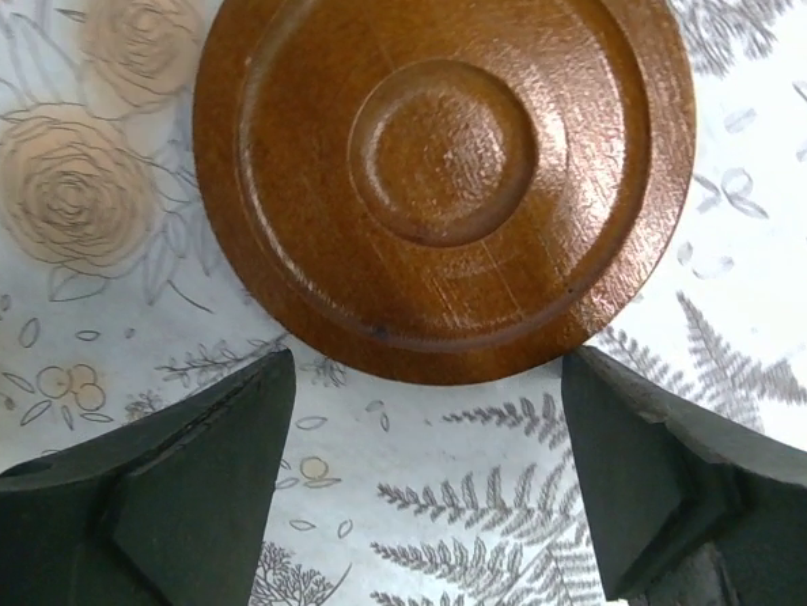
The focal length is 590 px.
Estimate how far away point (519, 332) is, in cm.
14.0
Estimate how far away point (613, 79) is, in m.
0.125
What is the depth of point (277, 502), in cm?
16.4
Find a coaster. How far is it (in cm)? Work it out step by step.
Location: (443, 102)
Edge pixels: (197, 169), (690, 169)
Apparent span = 690 − 197 = 493 px
Real span ≈ 11.0 cm
Distance from the camera = focal length × real span / apparent span = 590 × 11.0 / 493 = 13.2 cm
